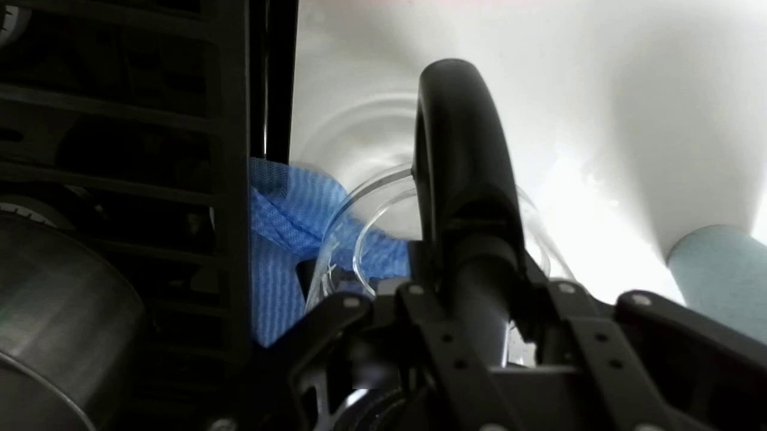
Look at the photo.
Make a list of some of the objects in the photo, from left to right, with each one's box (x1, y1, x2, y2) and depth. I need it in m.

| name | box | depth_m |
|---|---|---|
| stainless steel pot | [0, 216, 143, 431] | 0.251 |
| black metal rack | [0, 0, 265, 429] | 0.255 |
| blue cloth | [249, 159, 409, 346] | 0.299 |

